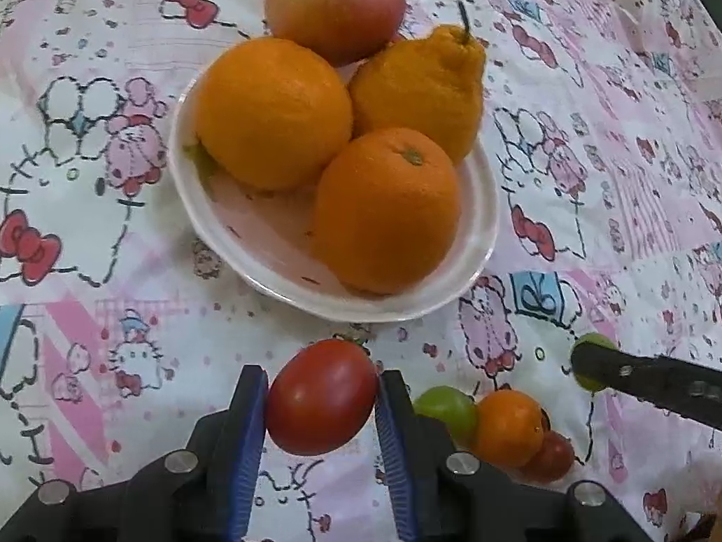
(1) The red tomato at pixel x=322, y=396 — how wide is it in reality (mm)? Format: JSON
Solution: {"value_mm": 34}
(2) Report the depth value at the white plate at pixel x=256, y=232. In mm, please. Format: JSON
Solution: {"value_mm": 220}
(3) Camera-to-red tomato at pixel x=322, y=396 range (mm)? Format: JSON
Solution: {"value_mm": 105}
